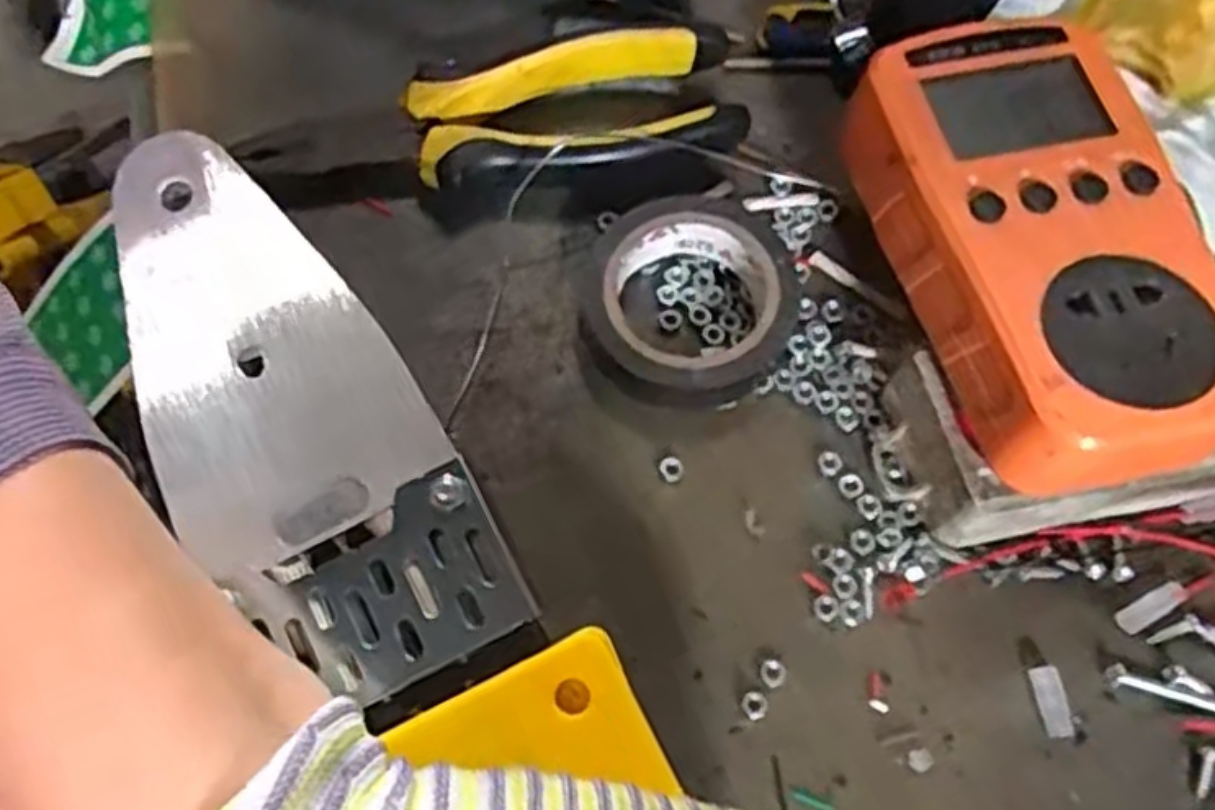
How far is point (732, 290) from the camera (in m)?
0.292
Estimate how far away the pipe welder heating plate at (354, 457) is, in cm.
25.5
